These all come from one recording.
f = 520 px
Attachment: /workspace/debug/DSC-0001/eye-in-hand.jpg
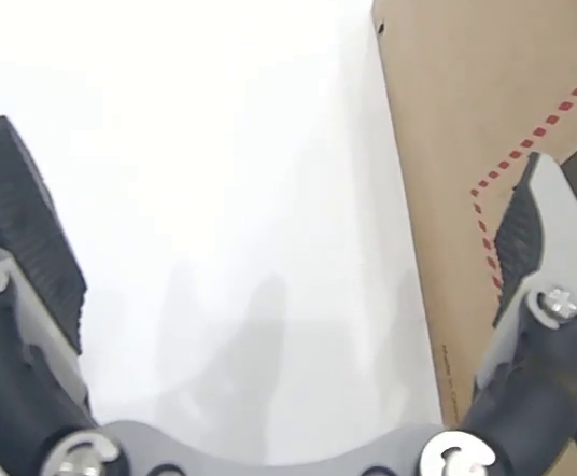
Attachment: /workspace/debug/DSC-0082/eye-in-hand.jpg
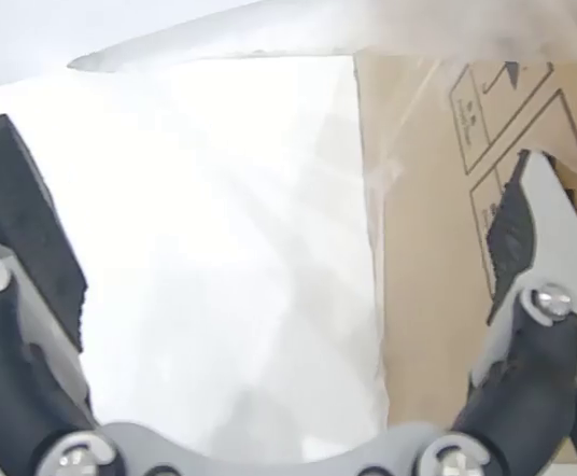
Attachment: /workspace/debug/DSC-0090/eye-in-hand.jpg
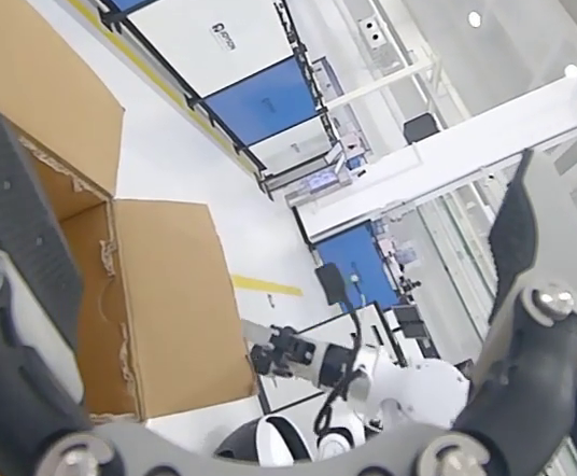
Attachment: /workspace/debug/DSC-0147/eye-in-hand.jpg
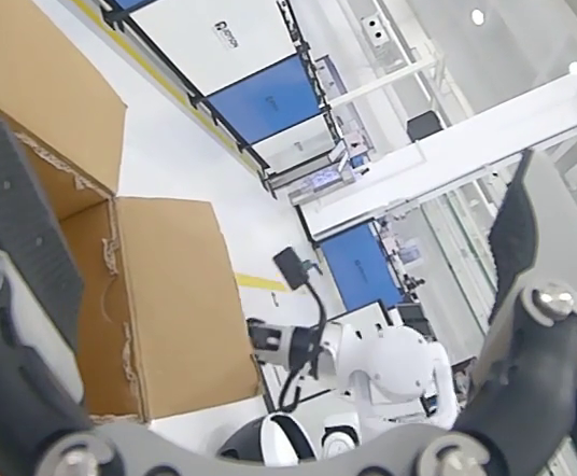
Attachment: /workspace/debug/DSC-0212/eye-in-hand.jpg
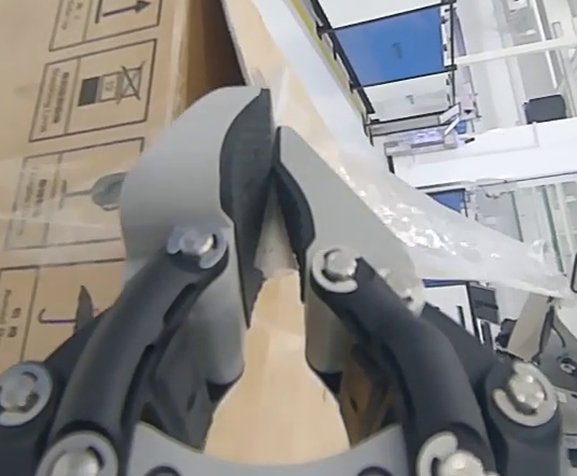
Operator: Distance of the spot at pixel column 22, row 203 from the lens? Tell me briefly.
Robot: Approximately 16 centimetres.
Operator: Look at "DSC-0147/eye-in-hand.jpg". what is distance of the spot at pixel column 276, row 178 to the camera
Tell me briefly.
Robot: 685 centimetres.
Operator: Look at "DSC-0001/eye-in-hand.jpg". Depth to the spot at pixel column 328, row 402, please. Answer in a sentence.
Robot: That's 26 centimetres.
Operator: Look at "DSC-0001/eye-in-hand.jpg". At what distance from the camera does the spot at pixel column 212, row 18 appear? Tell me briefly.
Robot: Roughly 33 centimetres from the viewpoint.
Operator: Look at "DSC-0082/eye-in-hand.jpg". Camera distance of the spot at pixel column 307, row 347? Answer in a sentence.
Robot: The spot at pixel column 307, row 347 sits about 23 centimetres away.
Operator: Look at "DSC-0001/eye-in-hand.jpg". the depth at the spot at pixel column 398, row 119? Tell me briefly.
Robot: Roughly 32 centimetres.
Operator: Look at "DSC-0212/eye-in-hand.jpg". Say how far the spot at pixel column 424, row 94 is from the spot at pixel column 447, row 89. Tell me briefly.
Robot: Best guess: 26 centimetres.
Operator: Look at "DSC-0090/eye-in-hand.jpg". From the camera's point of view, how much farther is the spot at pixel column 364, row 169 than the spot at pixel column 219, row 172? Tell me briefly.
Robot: 353 centimetres behind.
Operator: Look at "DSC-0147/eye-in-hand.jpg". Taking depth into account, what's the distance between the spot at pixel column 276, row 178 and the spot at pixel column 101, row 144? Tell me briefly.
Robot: Roughly 635 centimetres.
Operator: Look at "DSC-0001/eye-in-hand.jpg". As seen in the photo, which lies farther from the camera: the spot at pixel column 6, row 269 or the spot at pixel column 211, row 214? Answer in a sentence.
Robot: The spot at pixel column 211, row 214 lies farther out.
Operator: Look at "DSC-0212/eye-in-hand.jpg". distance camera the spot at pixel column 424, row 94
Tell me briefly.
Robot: Roughly 587 centimetres.
